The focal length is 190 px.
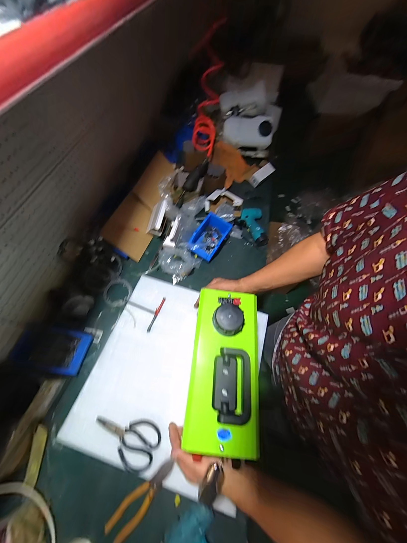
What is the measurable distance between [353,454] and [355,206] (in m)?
0.343

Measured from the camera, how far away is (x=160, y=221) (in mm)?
780

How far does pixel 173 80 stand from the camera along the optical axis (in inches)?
41.47

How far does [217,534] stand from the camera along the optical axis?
1.497 ft

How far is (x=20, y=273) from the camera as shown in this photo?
552mm

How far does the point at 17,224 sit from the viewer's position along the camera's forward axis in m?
0.528

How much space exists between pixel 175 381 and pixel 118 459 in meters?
0.226

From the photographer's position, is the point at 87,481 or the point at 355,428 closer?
the point at 355,428

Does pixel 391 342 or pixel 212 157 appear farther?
pixel 212 157

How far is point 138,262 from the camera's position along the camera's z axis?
0.804 metres

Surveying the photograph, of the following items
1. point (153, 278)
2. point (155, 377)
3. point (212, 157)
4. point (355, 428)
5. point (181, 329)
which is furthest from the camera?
point (212, 157)

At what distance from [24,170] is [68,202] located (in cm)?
13.0

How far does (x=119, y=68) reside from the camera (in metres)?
1.025

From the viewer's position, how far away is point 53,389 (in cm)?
56.6

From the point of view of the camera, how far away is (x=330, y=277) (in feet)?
1.027

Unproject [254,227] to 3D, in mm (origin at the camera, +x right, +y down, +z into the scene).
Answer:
(229, -195, 872)

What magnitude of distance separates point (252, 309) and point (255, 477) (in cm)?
30.0

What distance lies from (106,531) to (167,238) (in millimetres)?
820

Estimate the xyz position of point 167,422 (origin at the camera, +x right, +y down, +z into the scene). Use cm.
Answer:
(-10.4, 43.7, 56.5)

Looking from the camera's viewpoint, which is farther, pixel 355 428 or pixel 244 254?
pixel 244 254

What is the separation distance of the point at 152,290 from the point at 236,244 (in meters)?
0.404

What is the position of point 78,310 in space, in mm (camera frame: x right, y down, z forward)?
(-423, 132, 660)

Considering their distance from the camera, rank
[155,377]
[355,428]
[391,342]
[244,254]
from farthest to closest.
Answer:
[244,254] → [155,377] → [355,428] → [391,342]
